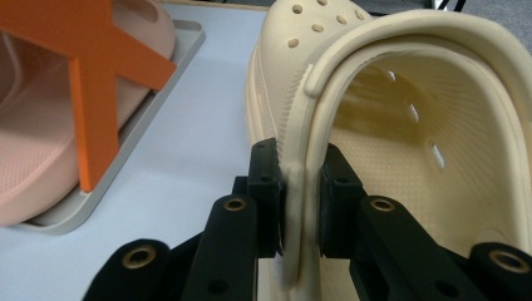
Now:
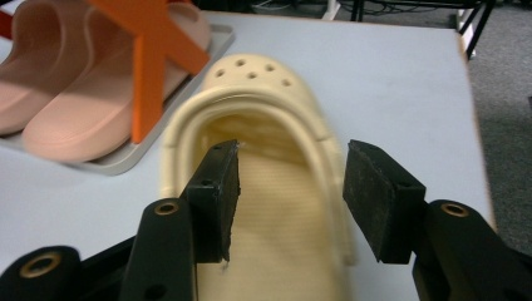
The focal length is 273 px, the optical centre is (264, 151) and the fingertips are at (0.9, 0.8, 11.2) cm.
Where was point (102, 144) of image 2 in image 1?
[41, 198]
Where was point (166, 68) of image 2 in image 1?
[119, 88]
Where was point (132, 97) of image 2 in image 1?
[74, 133]
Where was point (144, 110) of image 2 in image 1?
[93, 149]
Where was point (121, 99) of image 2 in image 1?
[61, 135]
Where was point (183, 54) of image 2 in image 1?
[140, 67]
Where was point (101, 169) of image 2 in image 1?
[43, 230]
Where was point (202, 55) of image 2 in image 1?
[167, 64]
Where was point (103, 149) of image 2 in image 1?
[43, 205]
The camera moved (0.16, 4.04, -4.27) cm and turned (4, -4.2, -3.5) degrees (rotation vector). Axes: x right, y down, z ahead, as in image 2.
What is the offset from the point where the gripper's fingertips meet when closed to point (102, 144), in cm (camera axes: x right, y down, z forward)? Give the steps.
Same point in image 1: (41, 198)
Lens distortion: small
Without the rotation = (41, 198) rotated by (-4, 4.2, 3.5) degrees = (67, 202)
Disparity in y = 202 - 144 = 58 px
Pixels from centre = 202 - 151 = 51 px
Depth = (focal length × move down - pixels from centre × move ahead) / disparity = (273 × 4.04 - 51 × (-4.27)) / 58 = (1102.92 - (-217.77)) / 58 = 1320.69 / 58 = 22.8 cm
Right of the camera ≈ -13.7 cm
Down from the camera ≈ -0.5 cm
From the fingertips = (right, down, depth) - fingertips = (-13.7, -0.5, 22.8) - (0.9, 0.8, 11.2) = (-14.6, -1.3, 11.6) cm
Would closing now pinch that exact spot? no
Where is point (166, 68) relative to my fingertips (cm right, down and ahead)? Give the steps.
Same point in image 1: (119, 88)
Lens distortion: small
Without the rotation = (119, 88) rotated by (-4, 4.2, 3.5) degrees = (149, 102)
Disparity in y = 102 - 68 = 34 px
Pixels from centre = 102 - 151 = -49 px
Depth = (focal length × move down - pixels from centre × move ahead) / disparity = (273 × 4.04 - (-49) × (-4.27)) / 34 = (1102.92 - 209.23) / 34 = 893.69 / 34 = 26.3 cm
Right of the camera = (x - centre x) × depth / focal length = (166 - 264) × 26.3 / 273 = -9.4 cm
Down from the camera = (y - centre y) × depth / focal length = (68 - 151) × 26.3 / 273 = -8.0 cm
From the fingertips = (right, down, depth) - fingertips = (-9.4, -8.0, 26.3) - (0.9, 0.8, 11.2) = (-10.3, -8.8, 15.1) cm
Would closing now pinch that exact spot? no
